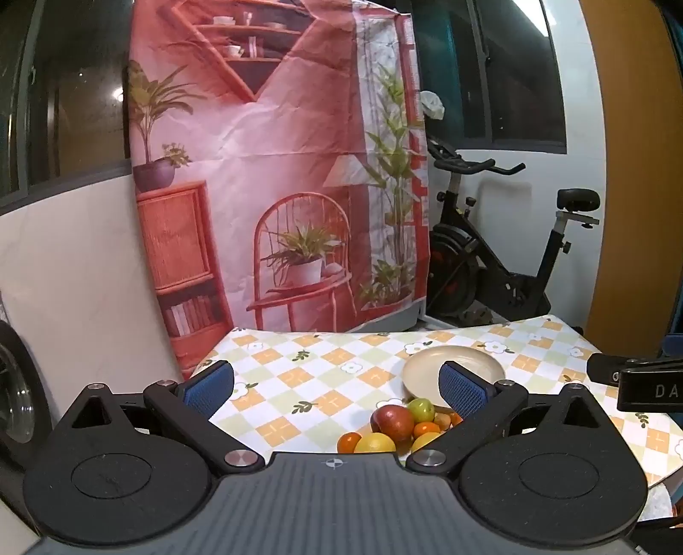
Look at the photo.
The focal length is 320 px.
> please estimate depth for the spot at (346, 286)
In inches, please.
51.3 in
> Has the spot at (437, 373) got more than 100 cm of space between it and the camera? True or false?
false
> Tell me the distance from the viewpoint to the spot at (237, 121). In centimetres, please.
86.0 cm
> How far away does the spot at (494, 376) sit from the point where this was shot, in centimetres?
53.2 cm
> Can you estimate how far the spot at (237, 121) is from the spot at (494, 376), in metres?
0.968 m
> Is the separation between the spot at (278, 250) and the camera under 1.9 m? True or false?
true
